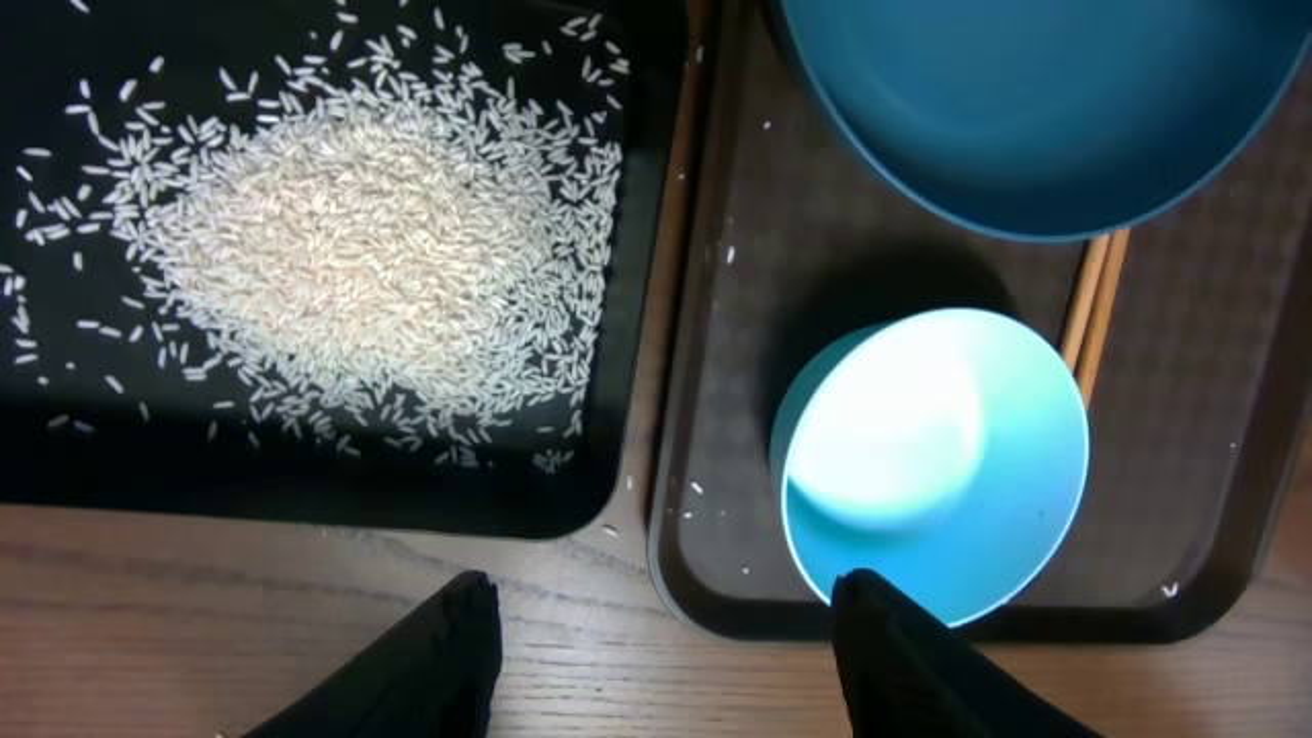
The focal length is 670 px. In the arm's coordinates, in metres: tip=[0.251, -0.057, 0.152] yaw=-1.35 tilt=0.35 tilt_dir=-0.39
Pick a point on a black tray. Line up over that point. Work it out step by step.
Black tray: at (144, 468)
Where the gripper would land: (570, 389)
Gap right in the picture ~ -0.141 m
Gap up in the picture ~ -0.022 m
Picture right, in the arm's axes = (cos(yaw), sin(yaw)) = (cos(-1.35), sin(-1.35)) = (0.219, -0.976)
Picture up, in the arm's axes = (-sin(yaw), cos(yaw)) = (0.976, 0.219)
Move = gap right * picture right + gap up * picture up = -0.141 * (0.219, -0.976) + (-0.022) * (0.976, 0.219) = (-0.052, 0.133) m
New position = tip + move = (0.251, -0.057) + (-0.052, 0.133) = (0.199, 0.076) m
Length of the move = sqrt((-0.052)**2 + 0.133**2) = 0.143 m
Lined up before the move (within 0.02 m)? 0.143 >= 0.02, so no
